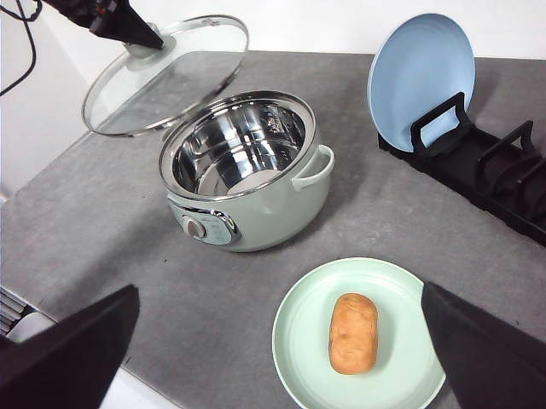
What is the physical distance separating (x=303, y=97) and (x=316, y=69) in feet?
0.358

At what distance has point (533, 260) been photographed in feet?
1.552

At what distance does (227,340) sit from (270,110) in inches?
13.92

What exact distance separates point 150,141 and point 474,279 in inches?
27.47

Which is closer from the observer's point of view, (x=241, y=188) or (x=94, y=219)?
(x=241, y=188)

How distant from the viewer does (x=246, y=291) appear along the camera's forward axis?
1.784ft

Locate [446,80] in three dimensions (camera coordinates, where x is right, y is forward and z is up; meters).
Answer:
(0.263, 0.614, 0.195)

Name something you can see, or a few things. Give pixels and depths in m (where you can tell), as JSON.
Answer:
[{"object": "potato", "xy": [353, 334], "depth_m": 0.410}, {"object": "glass lid", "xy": [167, 76]}, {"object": "green plate", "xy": [299, 341], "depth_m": 0.468}, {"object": "blue plate", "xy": [421, 72], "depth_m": 0.601}, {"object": "steamer", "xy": [243, 170], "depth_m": 0.674}, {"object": "black rack", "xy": [502, 180], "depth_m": 0.534}]

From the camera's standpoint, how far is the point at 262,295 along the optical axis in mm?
533

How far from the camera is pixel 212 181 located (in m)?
0.650

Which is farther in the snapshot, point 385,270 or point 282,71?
point 282,71

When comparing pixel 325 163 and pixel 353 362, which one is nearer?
pixel 353 362

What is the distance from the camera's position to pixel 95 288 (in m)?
0.617

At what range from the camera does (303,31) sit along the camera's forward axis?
93.3 centimetres

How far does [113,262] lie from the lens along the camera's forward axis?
2.113 ft

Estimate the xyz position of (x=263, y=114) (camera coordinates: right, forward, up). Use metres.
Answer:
(-0.029, 0.633, 0.146)

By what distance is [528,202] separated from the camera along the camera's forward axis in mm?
503

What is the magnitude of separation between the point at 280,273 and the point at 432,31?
42.3cm
